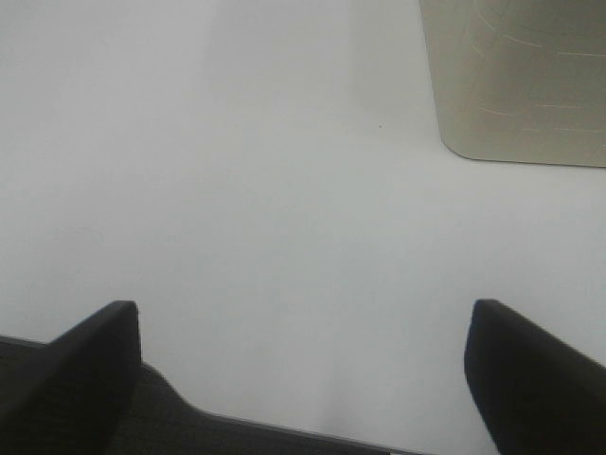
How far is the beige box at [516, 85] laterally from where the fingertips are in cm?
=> 16.1cm to the right
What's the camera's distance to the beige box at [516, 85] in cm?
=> roughly 35.0cm
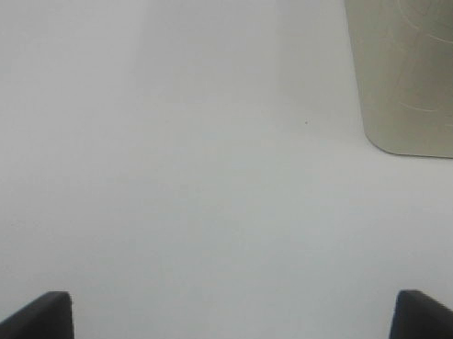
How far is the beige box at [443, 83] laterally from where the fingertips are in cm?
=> 16.4cm to the right
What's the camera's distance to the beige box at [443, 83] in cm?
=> roughly 34.9cm
